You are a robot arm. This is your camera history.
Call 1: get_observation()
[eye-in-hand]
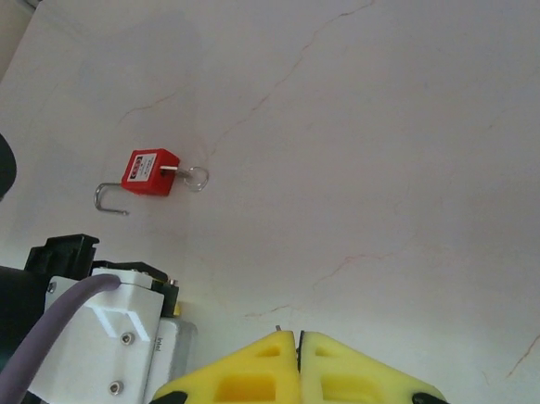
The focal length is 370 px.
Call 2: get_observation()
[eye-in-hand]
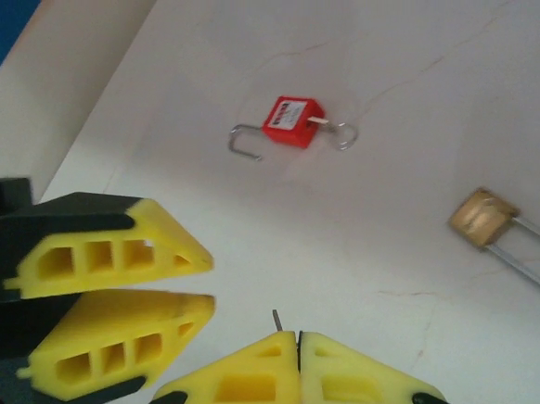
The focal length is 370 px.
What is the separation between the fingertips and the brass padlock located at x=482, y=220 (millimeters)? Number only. 158
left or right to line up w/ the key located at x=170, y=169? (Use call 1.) left
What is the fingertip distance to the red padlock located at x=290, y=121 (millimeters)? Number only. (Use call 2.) 247
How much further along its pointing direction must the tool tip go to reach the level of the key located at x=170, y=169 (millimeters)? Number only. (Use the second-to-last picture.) 237
